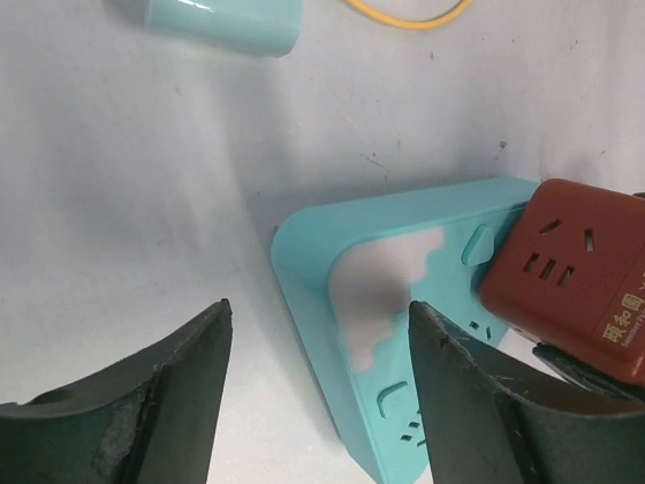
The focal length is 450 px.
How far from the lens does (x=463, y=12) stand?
7.34 inches

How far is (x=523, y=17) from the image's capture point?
20.0 cm

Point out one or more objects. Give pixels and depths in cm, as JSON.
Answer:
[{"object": "table", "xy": [90, 184], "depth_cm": 14.3}, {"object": "teal strip", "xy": [332, 235], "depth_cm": 13.6}]

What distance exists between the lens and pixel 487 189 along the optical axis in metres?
0.186

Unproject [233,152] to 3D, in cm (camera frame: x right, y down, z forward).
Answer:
(-3.2, -3.2, 16.0)

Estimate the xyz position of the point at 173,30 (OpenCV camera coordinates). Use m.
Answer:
(-0.042, -0.060, 0.129)

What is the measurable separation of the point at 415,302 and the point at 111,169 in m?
0.106

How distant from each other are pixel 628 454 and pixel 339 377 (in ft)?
0.392

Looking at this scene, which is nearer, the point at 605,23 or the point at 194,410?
the point at 194,410

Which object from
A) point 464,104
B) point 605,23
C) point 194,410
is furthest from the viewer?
point 605,23

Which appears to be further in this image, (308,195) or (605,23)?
(605,23)

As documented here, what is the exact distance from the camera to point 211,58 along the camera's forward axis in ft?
0.492

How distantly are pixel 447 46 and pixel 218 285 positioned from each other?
0.440 feet

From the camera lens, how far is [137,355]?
0.097 meters

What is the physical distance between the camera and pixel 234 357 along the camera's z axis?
179mm

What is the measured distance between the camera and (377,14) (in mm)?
168

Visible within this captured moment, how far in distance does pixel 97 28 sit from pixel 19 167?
4.8cm

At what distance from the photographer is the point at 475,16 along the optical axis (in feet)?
0.622
